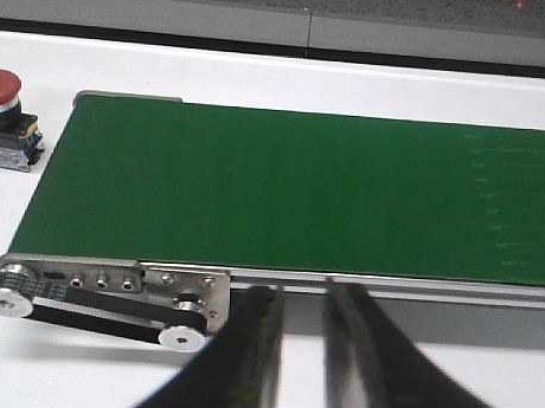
Q: Find the depth of the spot at (x=76, y=220). (in cm) Leave out the unit.
A: 36.0
Q: Relative to the camera, is the spot at (x=153, y=50) nearer than the spot at (x=465, y=198)? Answer yes or no.
A: no
Q: Checking: how far is the spot at (x=465, y=198) from the spot at (x=53, y=361)? (in cm) Leave out the unit.
A: 28.6
Q: What's the z-distance of the spot at (x=244, y=115) from the camera? (in cm) Leave out the unit.
A: 43.7
Q: Could you tell me how far apart the spot at (x=76, y=220) and the spot at (x=459, y=15) really are? (in cm) Leave out the unit.
A: 41.5
Q: Tell me how far into the scene the spot at (x=53, y=361) sits, measured from the camera. (in cm) Leave out the unit.
A: 37.6
Q: For this image, is the camera closer to the spot at (x=293, y=291) or not, when compared with the spot at (x=459, y=15)? Answer yes or no.
A: yes
Q: Report the point-to-point distance between the spot at (x=244, y=115) and the spot at (x=153, y=50). (in cm) Leave out the unit.
A: 22.0
